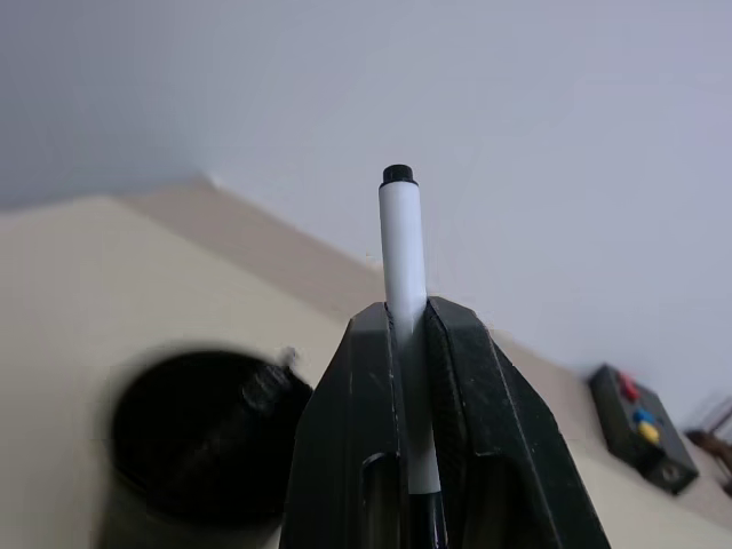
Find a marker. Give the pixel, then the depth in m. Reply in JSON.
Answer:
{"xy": [400, 246], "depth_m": 0.095}

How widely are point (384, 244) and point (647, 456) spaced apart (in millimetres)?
545

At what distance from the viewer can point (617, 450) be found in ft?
1.656

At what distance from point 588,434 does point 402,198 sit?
0.544 m

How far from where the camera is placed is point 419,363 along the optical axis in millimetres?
88

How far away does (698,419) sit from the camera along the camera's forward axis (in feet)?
2.143

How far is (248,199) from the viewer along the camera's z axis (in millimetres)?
651

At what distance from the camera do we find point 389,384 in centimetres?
6.6

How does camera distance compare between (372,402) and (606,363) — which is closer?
(372,402)

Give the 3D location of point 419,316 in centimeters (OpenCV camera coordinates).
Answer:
(1.1, 0.8, 9.2)

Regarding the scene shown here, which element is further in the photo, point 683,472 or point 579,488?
point 683,472

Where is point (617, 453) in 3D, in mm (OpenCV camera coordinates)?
(287, 204, 506)

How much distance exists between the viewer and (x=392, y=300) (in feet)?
0.307

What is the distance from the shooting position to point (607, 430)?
1.769ft

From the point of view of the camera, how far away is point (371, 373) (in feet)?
0.225

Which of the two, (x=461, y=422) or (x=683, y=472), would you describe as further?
(x=683, y=472)

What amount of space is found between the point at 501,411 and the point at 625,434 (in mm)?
548

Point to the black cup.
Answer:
(200, 451)

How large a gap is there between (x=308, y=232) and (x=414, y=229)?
564mm
